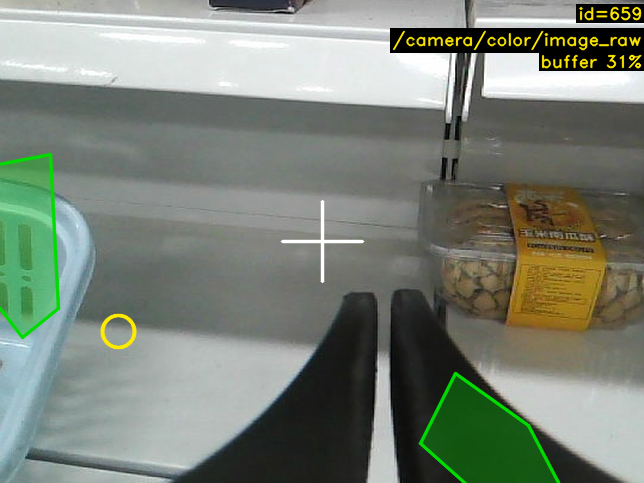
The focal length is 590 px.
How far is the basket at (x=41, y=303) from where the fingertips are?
Around 33.7 cm to the basket at (x=41, y=303).
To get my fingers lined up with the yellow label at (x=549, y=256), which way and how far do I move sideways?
Close to 14.7 cm to the right.
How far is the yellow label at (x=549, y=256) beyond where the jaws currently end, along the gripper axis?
Around 33.9 cm forward.
